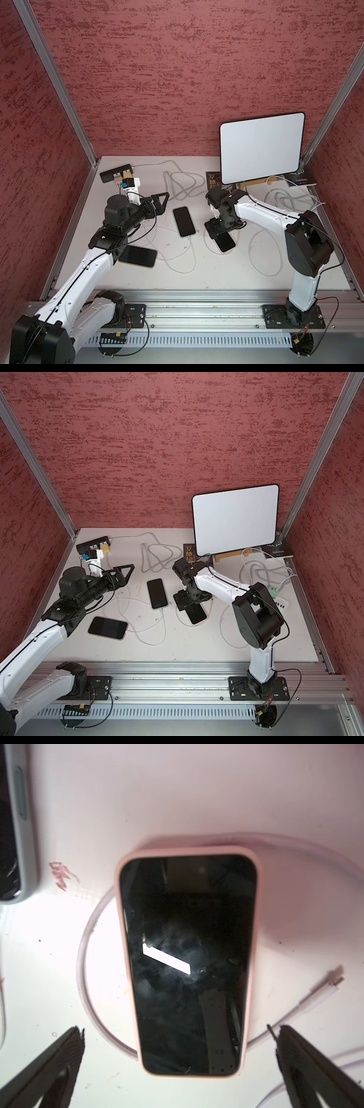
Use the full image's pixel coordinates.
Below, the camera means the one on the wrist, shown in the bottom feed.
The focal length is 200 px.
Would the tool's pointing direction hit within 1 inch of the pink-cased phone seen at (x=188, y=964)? Yep.
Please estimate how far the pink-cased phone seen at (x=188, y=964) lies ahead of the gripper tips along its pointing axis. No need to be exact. 3 centimeters.
